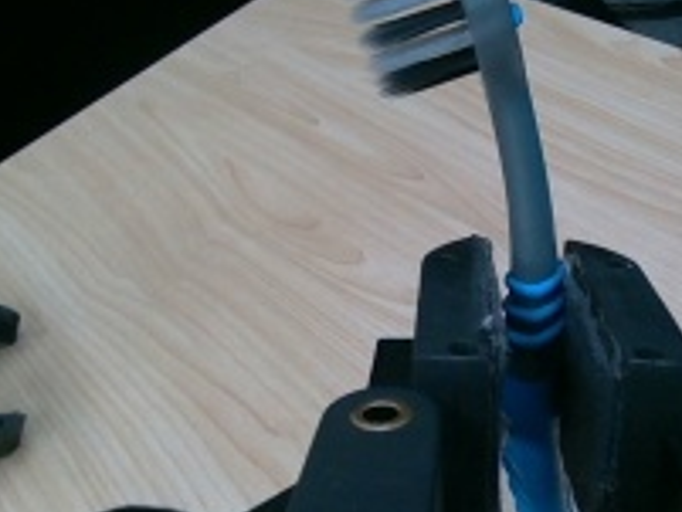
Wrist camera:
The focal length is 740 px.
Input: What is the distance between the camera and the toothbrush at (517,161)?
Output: roughly 86mm
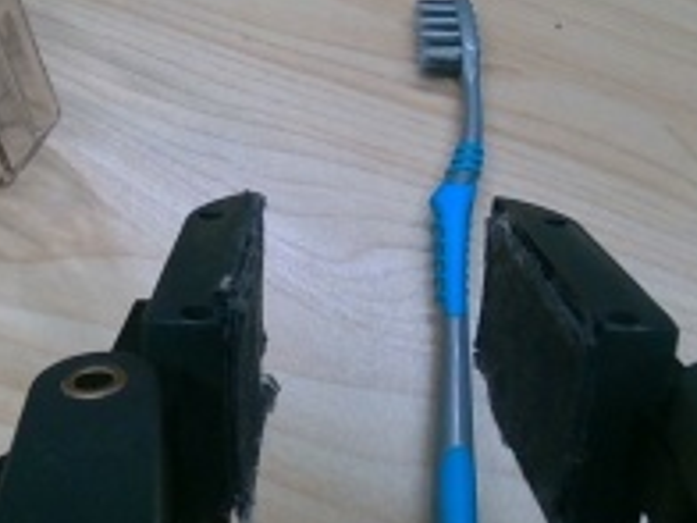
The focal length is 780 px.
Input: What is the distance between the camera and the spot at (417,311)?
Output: roughly 195mm
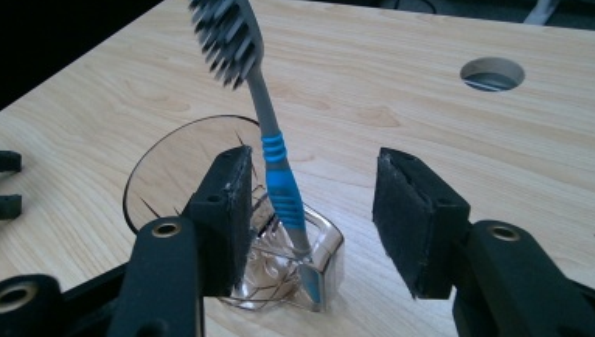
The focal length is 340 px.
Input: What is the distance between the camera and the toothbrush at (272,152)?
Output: roughly 101mm
